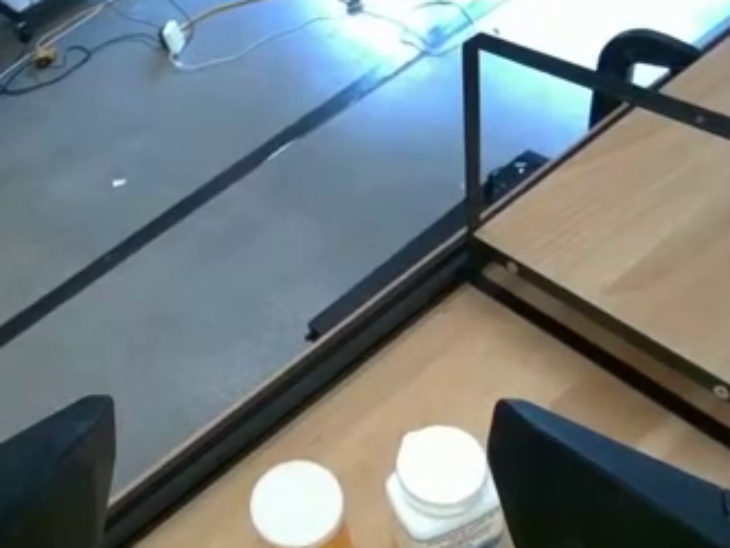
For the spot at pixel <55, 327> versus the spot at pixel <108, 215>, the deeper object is the spot at pixel <108, 215>.
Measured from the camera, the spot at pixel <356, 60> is 2.31 metres away.
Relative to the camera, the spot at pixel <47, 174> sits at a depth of 2.13 metres.
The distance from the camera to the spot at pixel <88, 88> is 2.45 metres.
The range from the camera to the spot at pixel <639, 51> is 0.61 metres.
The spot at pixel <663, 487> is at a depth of 0.08 metres.
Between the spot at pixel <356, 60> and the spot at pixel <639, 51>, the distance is 1.79 metres.
